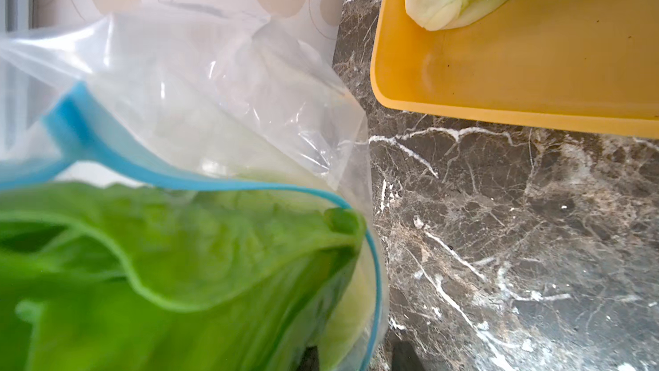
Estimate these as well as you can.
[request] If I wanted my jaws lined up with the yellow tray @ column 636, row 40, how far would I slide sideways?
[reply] 0.187m right.
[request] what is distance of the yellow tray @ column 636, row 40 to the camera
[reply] Roughly 0.199m.
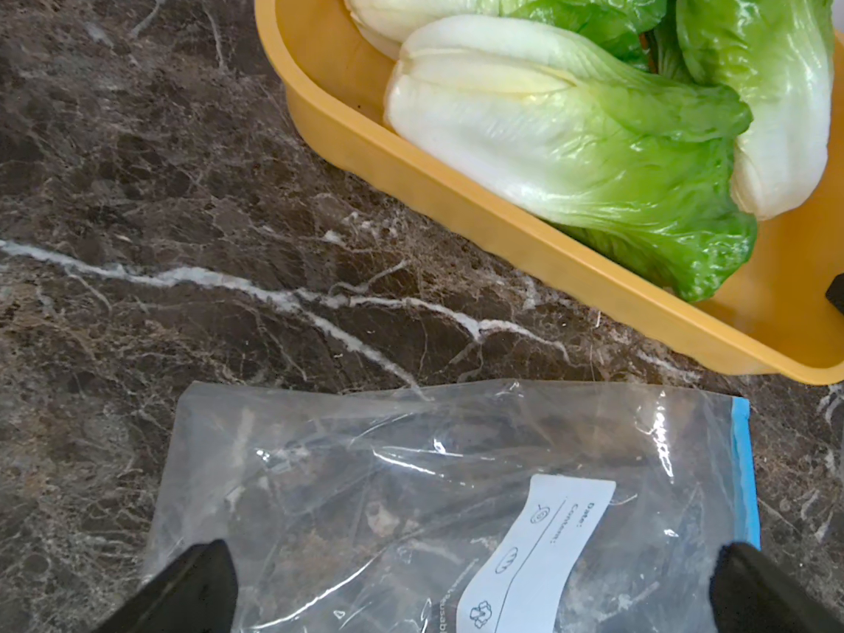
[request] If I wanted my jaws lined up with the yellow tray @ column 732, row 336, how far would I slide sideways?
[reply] 0.128m right.
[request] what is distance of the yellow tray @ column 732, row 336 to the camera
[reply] Roughly 0.239m.
